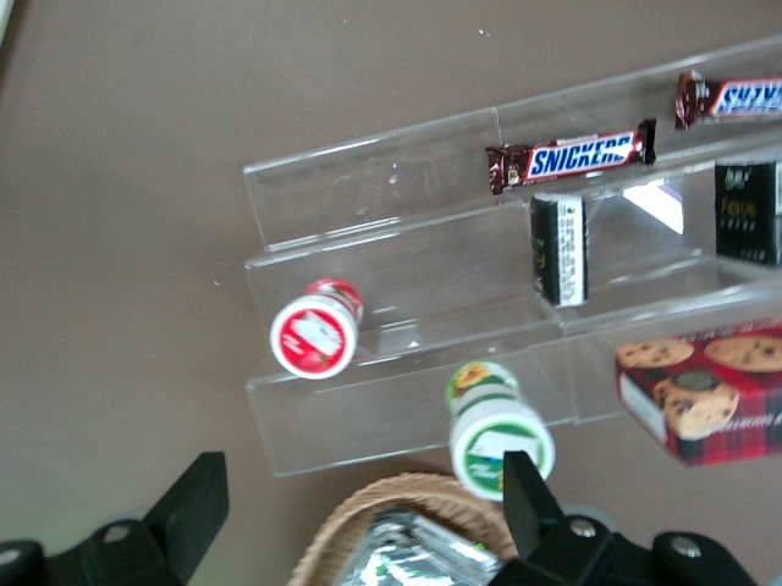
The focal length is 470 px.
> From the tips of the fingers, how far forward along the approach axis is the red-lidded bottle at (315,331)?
6 inches
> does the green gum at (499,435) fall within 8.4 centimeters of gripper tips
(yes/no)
no
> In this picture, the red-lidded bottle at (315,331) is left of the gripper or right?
left
